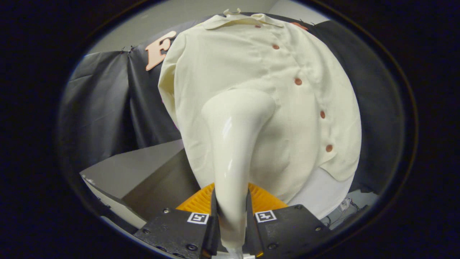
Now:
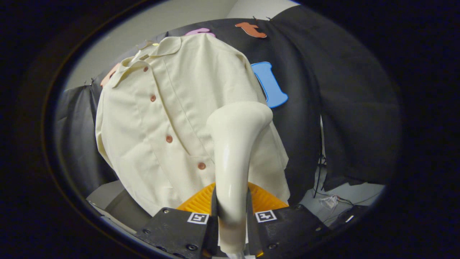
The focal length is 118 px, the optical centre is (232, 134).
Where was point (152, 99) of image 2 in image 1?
[276, 47]
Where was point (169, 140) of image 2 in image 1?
[299, 84]
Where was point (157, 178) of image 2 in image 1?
[275, 123]
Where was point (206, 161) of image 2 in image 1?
[324, 112]
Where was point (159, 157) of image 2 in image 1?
[286, 97]
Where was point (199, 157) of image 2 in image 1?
[320, 107]
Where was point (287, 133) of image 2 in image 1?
hidden
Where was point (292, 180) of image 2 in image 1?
hidden
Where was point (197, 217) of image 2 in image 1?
on the gripper
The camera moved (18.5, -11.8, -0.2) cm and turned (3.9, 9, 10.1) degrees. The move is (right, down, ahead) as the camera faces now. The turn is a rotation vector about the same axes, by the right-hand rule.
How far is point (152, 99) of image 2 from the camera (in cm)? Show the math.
In image 1: (276, 47)
Lens distortion: too large to triangulate
Depth ≈ 18.4 cm
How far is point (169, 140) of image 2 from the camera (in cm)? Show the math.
In image 1: (299, 84)
Lens distortion: too large to triangulate
Depth ≈ 19.0 cm
